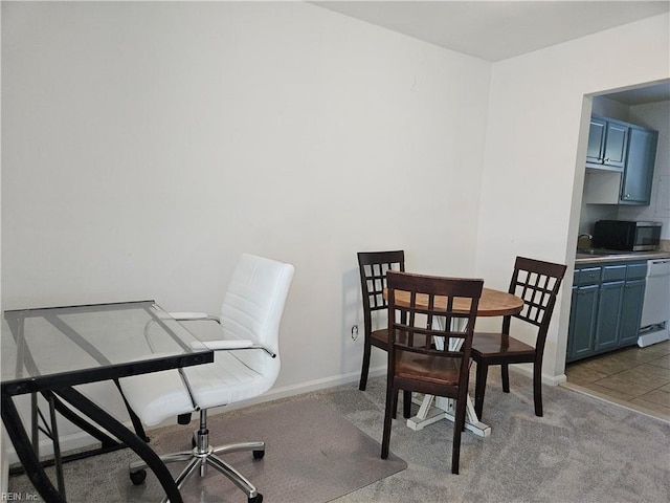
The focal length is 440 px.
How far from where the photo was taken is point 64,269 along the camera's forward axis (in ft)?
6.99

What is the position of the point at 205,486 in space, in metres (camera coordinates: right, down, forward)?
(-0.58, 1.06, 1.98)

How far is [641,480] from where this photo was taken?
2129 mm

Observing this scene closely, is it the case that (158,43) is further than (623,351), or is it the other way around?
(623,351)

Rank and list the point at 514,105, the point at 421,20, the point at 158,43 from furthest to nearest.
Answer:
the point at 514,105 → the point at 421,20 → the point at 158,43

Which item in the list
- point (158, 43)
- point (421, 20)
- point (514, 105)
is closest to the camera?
point (158, 43)

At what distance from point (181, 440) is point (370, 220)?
6.00ft

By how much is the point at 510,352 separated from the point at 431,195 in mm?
1414

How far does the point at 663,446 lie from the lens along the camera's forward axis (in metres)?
2.44

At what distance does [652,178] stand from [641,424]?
3.00 m

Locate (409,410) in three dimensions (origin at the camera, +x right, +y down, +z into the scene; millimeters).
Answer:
(456, 966, 2674)

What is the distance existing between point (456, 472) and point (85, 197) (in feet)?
7.38

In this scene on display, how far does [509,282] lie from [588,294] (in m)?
0.65

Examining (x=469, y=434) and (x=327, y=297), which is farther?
(x=327, y=297)

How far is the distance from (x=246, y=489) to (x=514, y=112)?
10.7ft

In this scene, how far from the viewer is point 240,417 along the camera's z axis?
2.62 meters

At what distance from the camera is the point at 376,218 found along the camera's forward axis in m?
3.20

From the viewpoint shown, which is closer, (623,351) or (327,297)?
(327,297)

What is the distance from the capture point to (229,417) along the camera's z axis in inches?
103

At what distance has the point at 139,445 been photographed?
59.2 inches

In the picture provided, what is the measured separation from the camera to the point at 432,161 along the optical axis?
136 inches

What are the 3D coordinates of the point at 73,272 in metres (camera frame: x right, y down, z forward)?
(-1.28, 0.11, 2.16)

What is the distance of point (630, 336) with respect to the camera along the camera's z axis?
4102 mm
